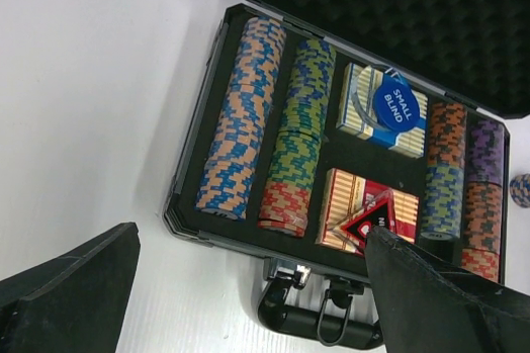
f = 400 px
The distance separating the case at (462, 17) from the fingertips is 32.0cm.
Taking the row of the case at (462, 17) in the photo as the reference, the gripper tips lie below it.
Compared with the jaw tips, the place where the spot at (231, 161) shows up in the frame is higher.
